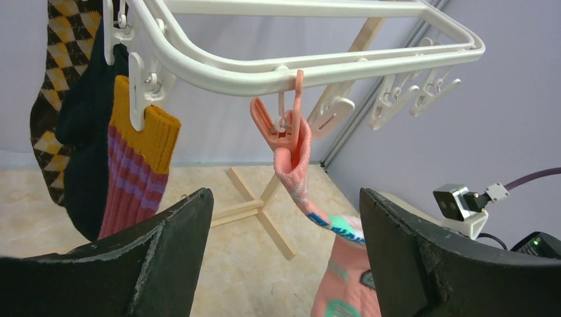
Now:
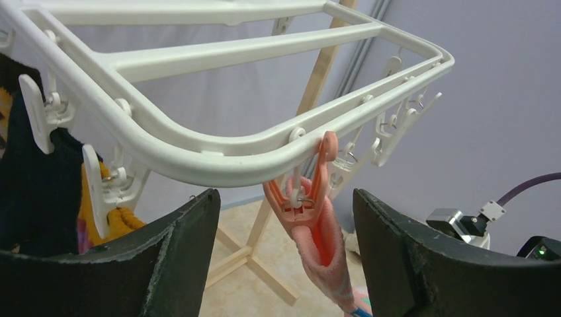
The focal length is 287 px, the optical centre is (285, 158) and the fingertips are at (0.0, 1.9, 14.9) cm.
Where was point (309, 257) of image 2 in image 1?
[279, 168]
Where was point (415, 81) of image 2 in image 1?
[422, 58]
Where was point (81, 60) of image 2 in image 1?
out of view
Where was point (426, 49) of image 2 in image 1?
[460, 35]
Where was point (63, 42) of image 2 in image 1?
out of view
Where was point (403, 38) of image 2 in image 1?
[442, 22]
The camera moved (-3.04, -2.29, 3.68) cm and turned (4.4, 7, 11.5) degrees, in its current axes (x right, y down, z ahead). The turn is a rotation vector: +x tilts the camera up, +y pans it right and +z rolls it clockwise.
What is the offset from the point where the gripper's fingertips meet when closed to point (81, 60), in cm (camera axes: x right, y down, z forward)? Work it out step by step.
Match in image 1: out of view, so can't triangulate
Depth ≈ 13.8 cm
Right of the camera ≈ -10.0 cm
Down from the camera ≈ -4.8 cm
Offset = (right, down, depth) - fingertips = (-10.0, -4.8, 13.8) - (0.0, 1.9, 14.9) = (-10.0, -6.7, -1.1) cm
Between the fingers? no
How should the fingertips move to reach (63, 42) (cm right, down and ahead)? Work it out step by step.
Match in image 1: out of view, so can't triangulate
Depth ≈ 14.4 cm
Right of the camera ≈ -11.3 cm
Down from the camera ≈ -5.9 cm
Offset = (right, down, depth) - fingertips = (-11.3, -5.9, 14.4) - (0.0, 1.9, 14.9) = (-11.3, -7.8, -0.5) cm
Between the fingers? no
